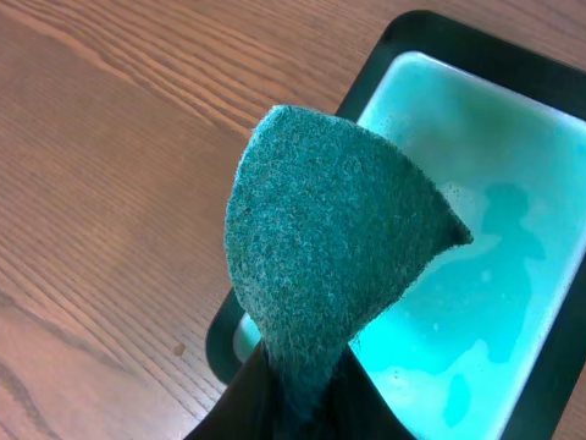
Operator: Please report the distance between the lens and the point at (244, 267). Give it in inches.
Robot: 3.1
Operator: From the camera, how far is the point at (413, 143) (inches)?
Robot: 10.9
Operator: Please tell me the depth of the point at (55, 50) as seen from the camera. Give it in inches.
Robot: 13.5
